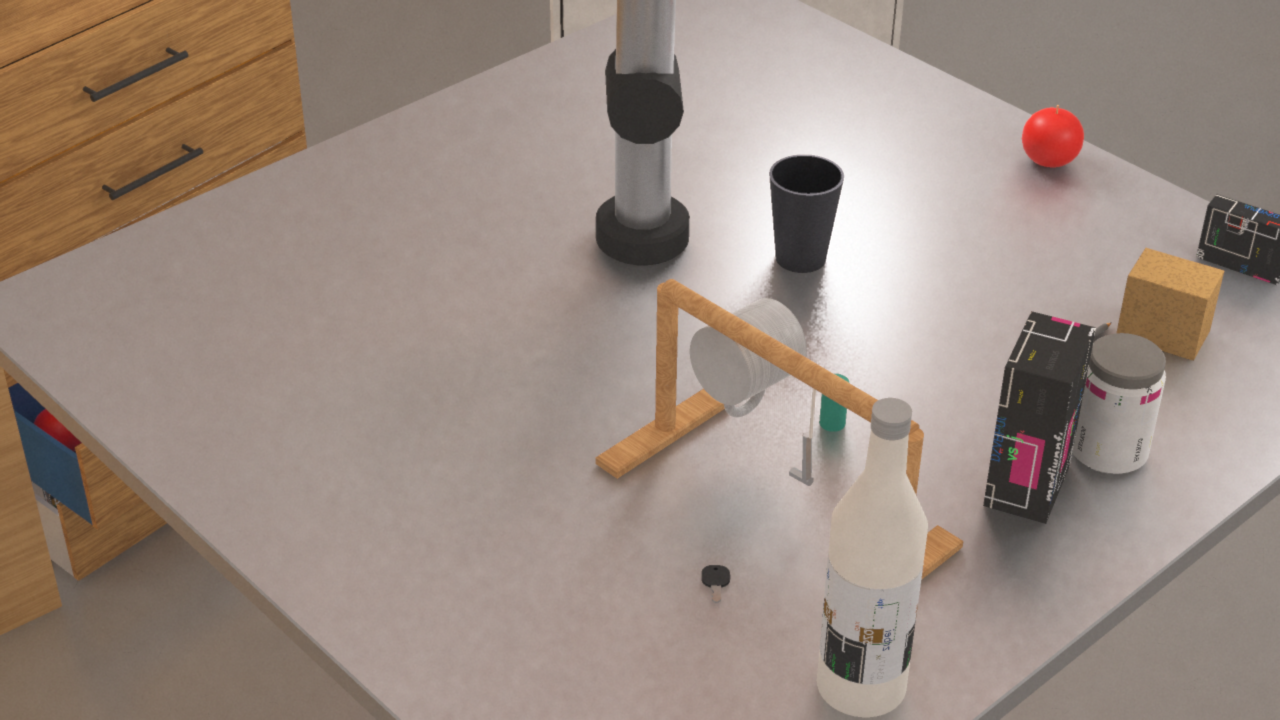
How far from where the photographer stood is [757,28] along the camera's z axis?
2.555 meters

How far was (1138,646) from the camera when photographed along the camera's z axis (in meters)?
2.991

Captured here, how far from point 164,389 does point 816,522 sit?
0.667 metres

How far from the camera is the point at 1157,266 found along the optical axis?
2007 millimetres

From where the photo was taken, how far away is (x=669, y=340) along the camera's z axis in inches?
72.10

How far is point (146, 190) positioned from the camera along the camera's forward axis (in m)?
2.973

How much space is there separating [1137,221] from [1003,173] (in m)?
0.168

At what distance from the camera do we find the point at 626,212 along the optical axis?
212.3 cm

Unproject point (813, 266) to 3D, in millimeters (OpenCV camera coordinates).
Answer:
(188, -101, 2126)

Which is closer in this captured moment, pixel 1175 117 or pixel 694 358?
pixel 694 358

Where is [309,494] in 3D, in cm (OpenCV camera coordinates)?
(-31.1, 12.6, 184.5)

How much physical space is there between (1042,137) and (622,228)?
51.1 cm

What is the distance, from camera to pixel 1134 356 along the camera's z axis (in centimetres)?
182.4

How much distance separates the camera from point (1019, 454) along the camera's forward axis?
1.784 metres

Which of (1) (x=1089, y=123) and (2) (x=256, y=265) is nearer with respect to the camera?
(2) (x=256, y=265)

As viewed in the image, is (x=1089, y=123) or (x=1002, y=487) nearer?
(x=1002, y=487)

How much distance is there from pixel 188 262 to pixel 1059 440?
963 millimetres
